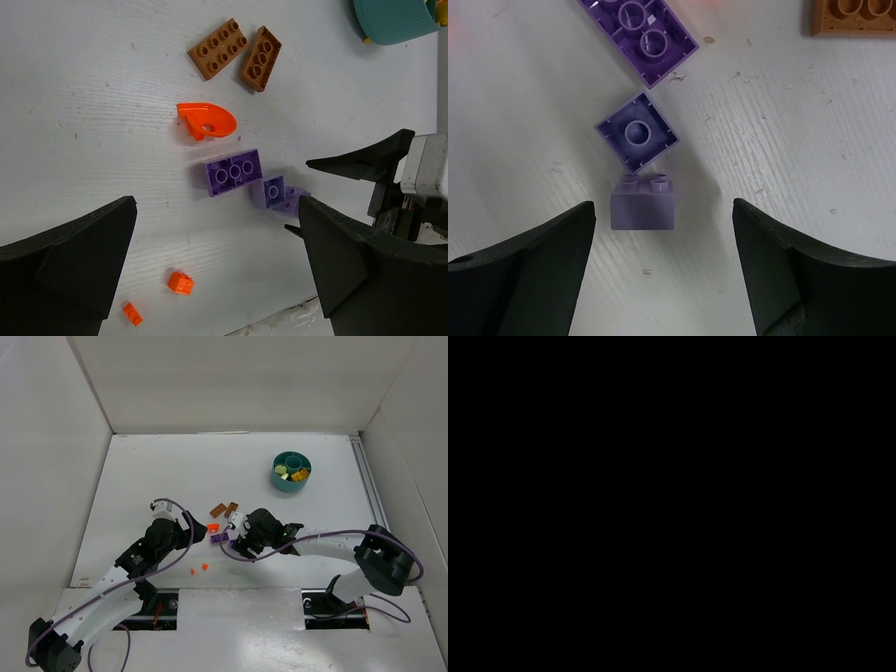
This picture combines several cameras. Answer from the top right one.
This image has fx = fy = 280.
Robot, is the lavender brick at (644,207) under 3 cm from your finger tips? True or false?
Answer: True
